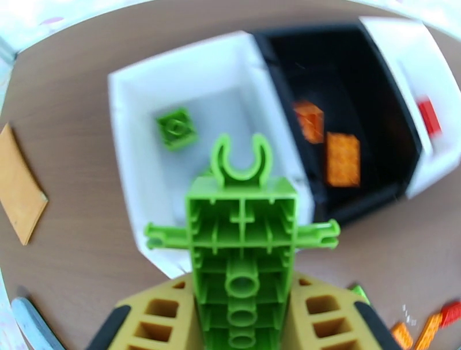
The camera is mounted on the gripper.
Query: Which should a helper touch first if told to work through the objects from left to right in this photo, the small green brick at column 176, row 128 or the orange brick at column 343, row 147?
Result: the small green brick
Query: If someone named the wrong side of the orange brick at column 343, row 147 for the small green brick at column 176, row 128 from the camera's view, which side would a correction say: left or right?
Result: left
